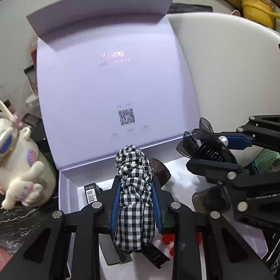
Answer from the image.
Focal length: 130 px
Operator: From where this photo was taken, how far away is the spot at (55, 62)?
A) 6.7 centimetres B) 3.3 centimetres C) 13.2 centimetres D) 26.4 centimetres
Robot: C
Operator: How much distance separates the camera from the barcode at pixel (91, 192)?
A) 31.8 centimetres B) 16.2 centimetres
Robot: B
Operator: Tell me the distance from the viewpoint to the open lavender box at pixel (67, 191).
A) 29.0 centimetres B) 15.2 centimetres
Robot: B
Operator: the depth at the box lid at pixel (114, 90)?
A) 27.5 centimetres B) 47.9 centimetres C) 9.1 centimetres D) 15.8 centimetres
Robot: D
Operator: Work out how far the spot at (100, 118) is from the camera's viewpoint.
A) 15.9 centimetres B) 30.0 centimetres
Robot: A
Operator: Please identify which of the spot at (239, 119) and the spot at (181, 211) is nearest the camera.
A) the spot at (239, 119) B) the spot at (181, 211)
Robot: B
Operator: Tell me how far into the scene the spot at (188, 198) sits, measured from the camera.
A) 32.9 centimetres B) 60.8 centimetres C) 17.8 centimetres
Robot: C
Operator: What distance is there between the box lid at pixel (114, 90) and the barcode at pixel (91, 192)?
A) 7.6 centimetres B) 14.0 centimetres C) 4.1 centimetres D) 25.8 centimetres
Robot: B
